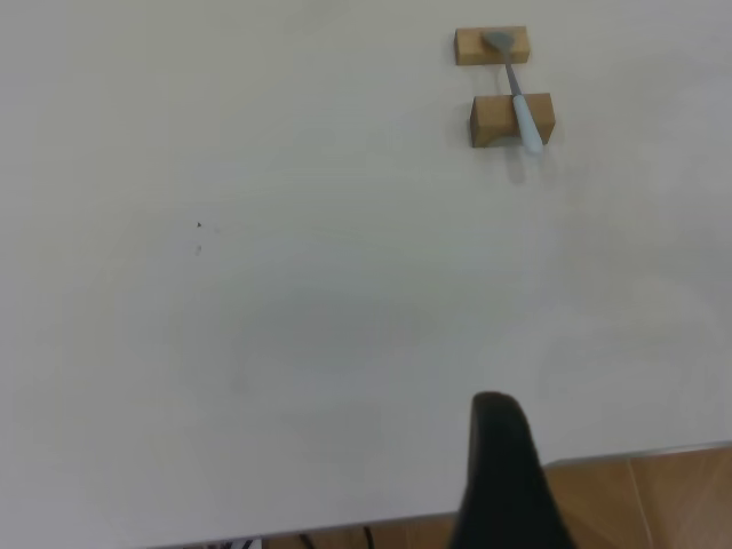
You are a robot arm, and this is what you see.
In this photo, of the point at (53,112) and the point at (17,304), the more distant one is the point at (53,112).
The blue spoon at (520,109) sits 55.1 centimeters from the camera.
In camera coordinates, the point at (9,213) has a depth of 55.5 centimeters.
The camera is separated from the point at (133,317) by 51.3 centimeters.
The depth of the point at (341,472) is 46.2 centimeters.
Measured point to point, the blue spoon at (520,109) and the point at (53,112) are 38.9 centimeters apart.
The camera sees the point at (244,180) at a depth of 56.6 centimeters.
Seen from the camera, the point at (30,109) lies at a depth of 60.1 centimeters.
